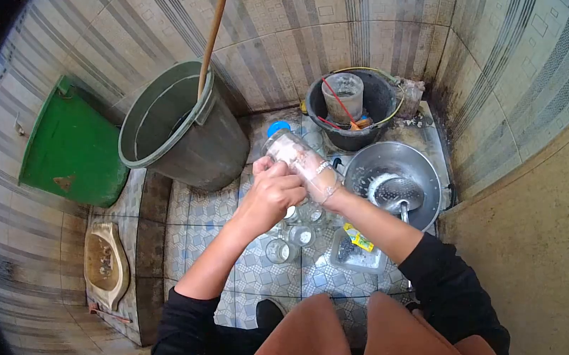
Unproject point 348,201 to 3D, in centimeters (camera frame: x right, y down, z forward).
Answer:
(9.1, 3.4, 30.3)

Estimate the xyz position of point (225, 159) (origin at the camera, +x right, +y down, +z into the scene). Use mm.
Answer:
(-206, -63, 747)

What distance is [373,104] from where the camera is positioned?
0.72 metres

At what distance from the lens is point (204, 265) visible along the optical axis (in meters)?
0.29

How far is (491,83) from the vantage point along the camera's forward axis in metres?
0.31

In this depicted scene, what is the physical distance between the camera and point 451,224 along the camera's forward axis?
1.482 feet

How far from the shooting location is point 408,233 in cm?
27.4

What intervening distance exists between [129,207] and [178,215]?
0.805 ft

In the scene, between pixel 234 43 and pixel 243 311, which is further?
pixel 243 311

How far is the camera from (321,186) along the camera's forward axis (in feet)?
1.02

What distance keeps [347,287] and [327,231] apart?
0.651 ft

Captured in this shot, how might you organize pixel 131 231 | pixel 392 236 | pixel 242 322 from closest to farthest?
pixel 392 236
pixel 242 322
pixel 131 231

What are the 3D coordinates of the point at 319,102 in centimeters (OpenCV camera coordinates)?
(11.5, -26.0, 71.4)

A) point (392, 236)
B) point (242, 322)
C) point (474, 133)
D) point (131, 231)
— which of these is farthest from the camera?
point (131, 231)

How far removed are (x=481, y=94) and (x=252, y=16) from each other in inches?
26.33

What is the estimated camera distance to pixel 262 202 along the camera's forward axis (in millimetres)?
281

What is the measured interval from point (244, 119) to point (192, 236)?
55.5 cm

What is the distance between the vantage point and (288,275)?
681mm

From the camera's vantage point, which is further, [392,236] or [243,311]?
[243,311]

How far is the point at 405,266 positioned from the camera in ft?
0.94

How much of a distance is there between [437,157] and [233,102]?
83.8 centimetres

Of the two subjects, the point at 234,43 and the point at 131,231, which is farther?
the point at 131,231

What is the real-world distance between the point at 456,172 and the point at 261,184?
67.5cm
